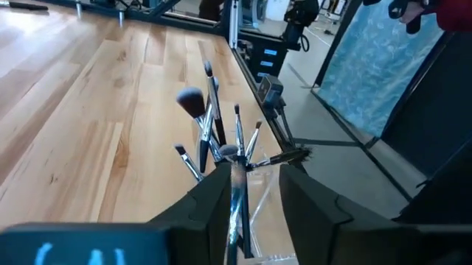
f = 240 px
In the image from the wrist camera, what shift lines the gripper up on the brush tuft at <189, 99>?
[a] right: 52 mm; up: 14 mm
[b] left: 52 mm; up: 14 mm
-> b
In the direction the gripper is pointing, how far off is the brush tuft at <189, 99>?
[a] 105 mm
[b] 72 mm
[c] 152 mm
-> a
